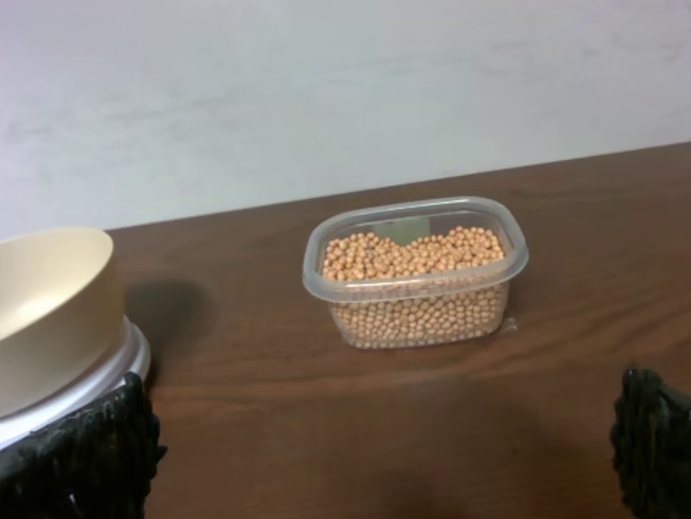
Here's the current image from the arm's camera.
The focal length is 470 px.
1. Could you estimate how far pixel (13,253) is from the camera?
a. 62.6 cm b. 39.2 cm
b. 39.2 cm
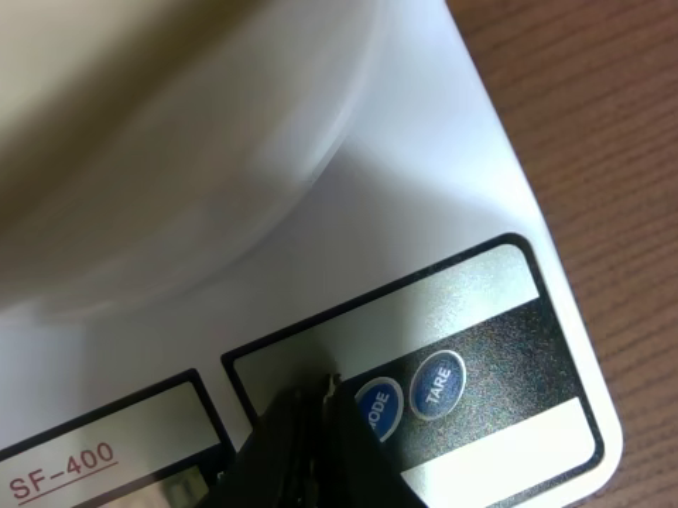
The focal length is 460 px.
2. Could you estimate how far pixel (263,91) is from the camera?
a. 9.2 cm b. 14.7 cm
a. 9.2 cm
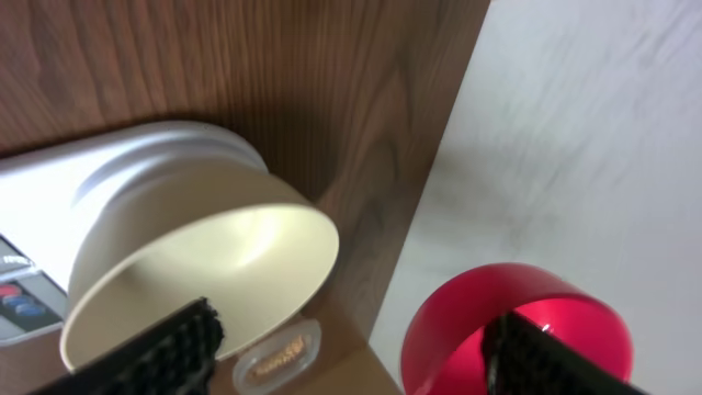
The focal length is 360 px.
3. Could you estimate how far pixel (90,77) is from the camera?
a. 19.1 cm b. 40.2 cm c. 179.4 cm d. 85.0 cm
a. 19.1 cm
